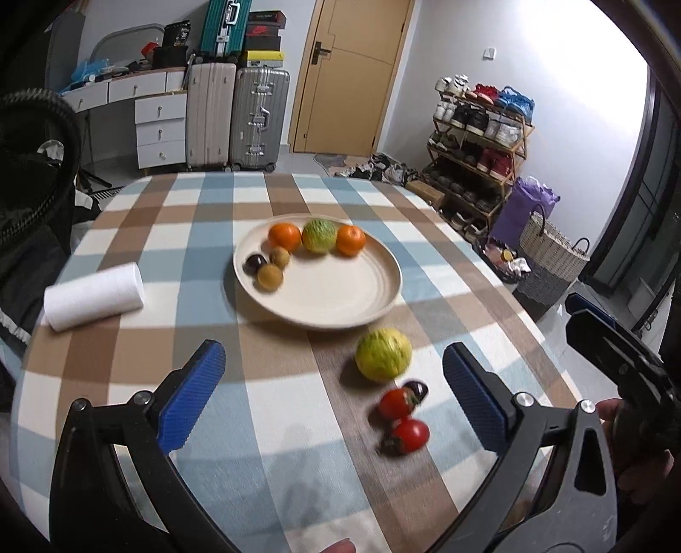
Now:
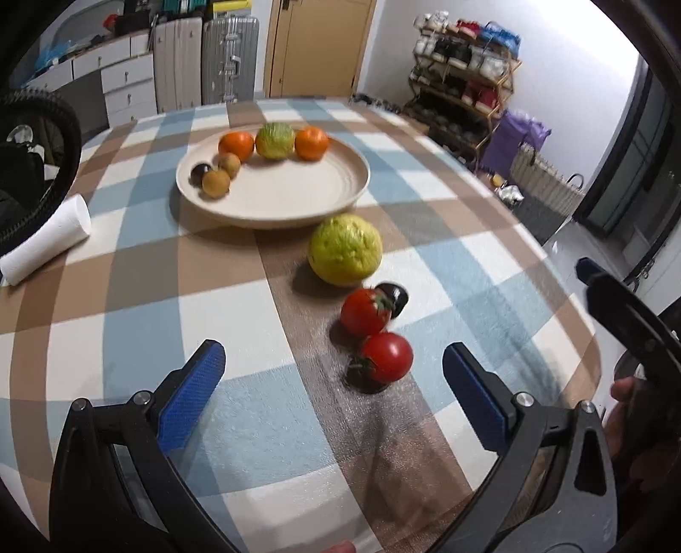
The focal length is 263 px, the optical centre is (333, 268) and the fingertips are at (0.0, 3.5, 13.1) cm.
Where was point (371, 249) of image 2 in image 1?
[404, 357]
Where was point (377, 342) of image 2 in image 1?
[404, 425]
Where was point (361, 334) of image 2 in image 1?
[392, 418]
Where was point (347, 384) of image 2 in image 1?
[379, 453]
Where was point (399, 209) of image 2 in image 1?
[423, 308]
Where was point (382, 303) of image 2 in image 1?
[411, 400]
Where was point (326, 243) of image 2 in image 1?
[373, 354]
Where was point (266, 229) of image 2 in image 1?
[317, 330]
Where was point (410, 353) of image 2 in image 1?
[427, 432]
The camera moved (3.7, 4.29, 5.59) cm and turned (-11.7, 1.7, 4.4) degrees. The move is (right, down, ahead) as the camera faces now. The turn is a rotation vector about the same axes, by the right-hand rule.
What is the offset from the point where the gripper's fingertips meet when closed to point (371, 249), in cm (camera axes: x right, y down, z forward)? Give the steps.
Same point in image 1: (404, 357)
Lens distortion: too large to triangulate
Depth ≈ 18.2 cm
Right of the camera = (x - centre x) · depth / focal length = (371 - 333) · 18.2 / 263 = 2.6 cm
Down from the camera = (y - centre y) · depth / focal length = (249 - 268) · 18.2 / 263 = -1.3 cm
From the fingertips = (right, down, depth) - fingertips = (2.6, -1.3, 18.2) - (0.0, 3.5, 13.1) = (2.6, -4.8, 5.1) cm
Would the fingertips close on that exact spot? no
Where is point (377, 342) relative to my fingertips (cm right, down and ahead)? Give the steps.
Same point in image 1: (404, 425)
Lens distortion: too large to triangulate
Depth ≈ 15.3 cm
Right of the camera ≈ 2.7 cm
Down from the camera ≈ 4.4 cm
From the fingertips = (right, down, depth) - fingertips = (2.7, 4.4, 15.3) - (0.0, 3.5, 13.1) = (2.7, 0.9, 2.2) cm
Would the fingertips close on that exact spot? no
